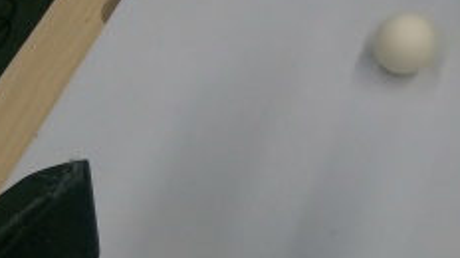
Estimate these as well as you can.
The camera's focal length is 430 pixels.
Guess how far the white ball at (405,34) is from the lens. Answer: ~10.7 in
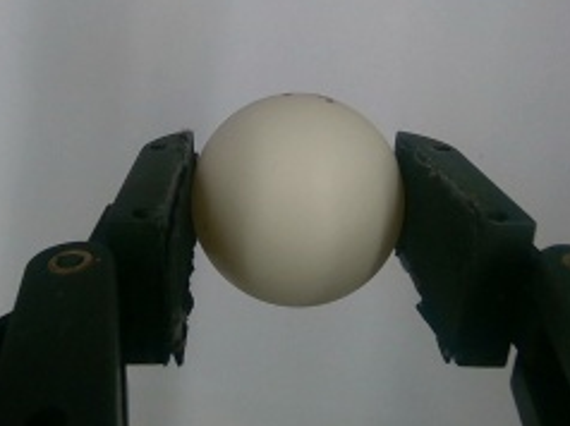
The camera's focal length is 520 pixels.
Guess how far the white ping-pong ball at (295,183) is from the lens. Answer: ~3.0 in
